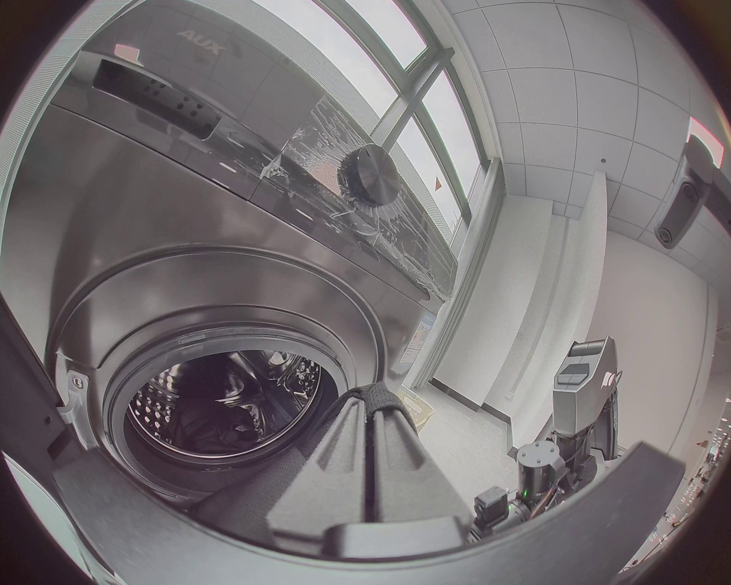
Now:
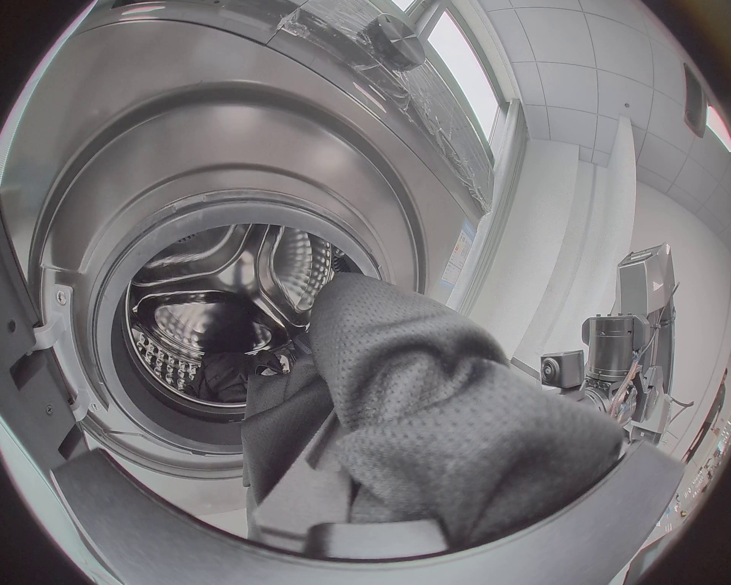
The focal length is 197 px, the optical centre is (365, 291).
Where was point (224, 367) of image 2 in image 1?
[199, 416]
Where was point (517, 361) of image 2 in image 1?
[487, 406]
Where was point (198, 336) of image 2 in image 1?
[173, 379]
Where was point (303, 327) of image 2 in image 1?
[274, 380]
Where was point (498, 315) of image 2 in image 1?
[468, 363]
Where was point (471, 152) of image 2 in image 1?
[435, 257]
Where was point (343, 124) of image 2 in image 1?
[317, 268]
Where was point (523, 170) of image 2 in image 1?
[498, 226]
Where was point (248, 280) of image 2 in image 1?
hidden
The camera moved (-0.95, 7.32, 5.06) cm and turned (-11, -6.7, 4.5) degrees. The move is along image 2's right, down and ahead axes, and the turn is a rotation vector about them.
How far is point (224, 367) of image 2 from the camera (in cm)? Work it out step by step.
In image 1: (199, 416)
Lens distortion: too large to triangulate
Depth by eye ≈ 34.1 cm
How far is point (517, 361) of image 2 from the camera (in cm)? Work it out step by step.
In image 1: (487, 406)
Lens distortion: too large to triangulate
Depth by eye ≈ 188.7 cm
